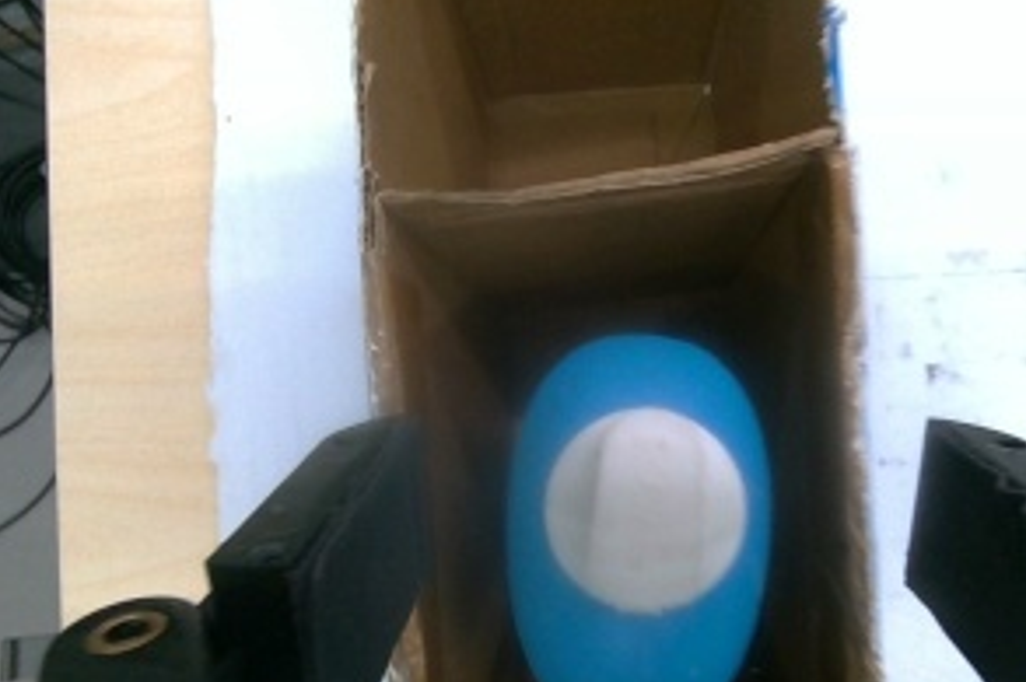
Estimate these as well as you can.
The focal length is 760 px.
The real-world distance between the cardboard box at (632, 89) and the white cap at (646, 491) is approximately 9.6 in.
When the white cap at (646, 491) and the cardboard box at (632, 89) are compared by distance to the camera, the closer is the white cap.
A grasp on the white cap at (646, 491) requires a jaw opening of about 1.3 in.
